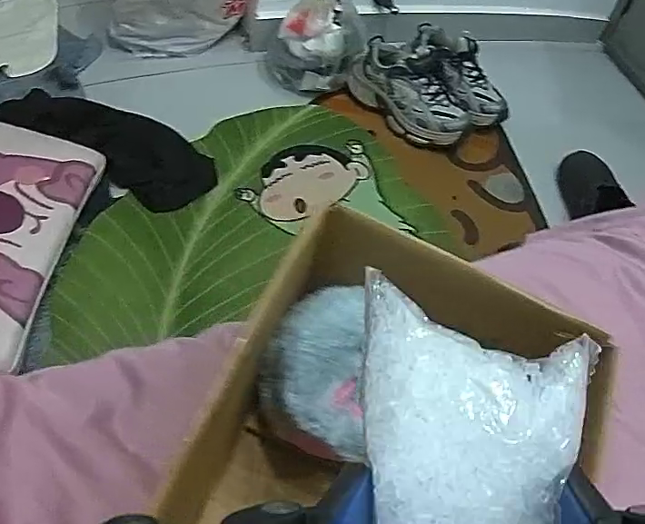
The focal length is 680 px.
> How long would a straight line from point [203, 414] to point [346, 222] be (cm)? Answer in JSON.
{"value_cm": 11}
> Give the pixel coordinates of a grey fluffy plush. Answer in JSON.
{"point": [314, 381]}
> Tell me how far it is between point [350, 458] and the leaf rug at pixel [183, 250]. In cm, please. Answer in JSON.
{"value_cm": 73}
